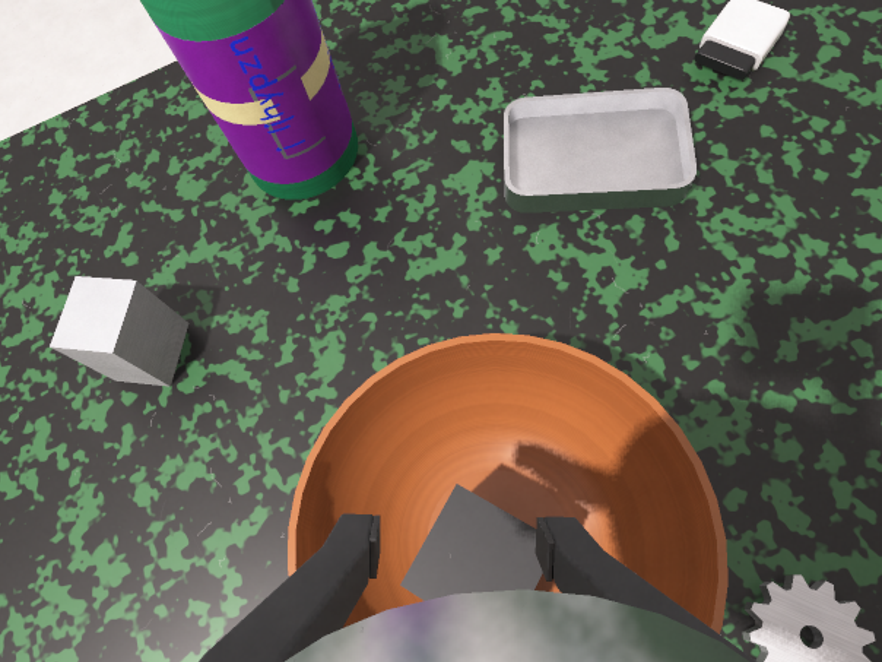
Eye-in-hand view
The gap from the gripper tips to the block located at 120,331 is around 192 millimetres.
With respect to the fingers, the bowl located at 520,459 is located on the right.
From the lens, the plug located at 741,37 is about 326 millimetres away.
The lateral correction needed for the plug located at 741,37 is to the right.
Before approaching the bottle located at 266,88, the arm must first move 78 millimetres to the left and 145 millimetres up.
